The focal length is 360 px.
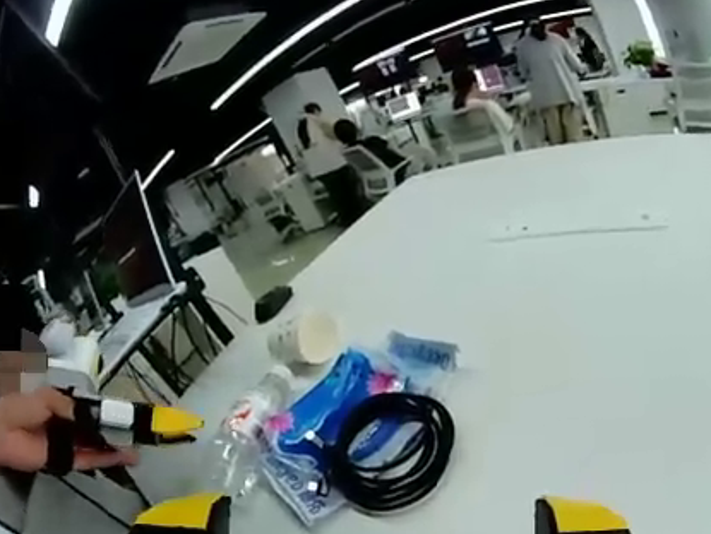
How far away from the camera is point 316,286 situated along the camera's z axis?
2.354 feet

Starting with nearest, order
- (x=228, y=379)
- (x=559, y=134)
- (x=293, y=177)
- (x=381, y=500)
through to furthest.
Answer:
(x=381, y=500), (x=228, y=379), (x=559, y=134), (x=293, y=177)

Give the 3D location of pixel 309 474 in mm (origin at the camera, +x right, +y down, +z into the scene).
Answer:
(-42, 175, 270)

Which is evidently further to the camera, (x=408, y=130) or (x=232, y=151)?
(x=232, y=151)

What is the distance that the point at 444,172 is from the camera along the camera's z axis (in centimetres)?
113.0

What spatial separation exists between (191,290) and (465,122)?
2393 millimetres

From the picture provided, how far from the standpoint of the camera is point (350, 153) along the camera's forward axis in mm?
3017

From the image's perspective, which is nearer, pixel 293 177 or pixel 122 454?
pixel 122 454

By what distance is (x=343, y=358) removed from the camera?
0.391 metres

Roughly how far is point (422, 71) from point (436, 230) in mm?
3404

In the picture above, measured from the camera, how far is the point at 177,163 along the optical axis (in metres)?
4.497

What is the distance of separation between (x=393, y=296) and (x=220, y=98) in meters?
4.824

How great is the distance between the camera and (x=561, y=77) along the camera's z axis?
2.136m

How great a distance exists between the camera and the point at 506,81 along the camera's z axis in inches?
112.60

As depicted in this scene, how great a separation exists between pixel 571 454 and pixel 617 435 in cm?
3.9

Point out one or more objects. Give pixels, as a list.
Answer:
- big white table [698, 312]

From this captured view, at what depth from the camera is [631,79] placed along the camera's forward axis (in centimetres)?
209.0

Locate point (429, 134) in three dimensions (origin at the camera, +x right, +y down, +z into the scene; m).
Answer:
(0.817, -1.554, 3.933)
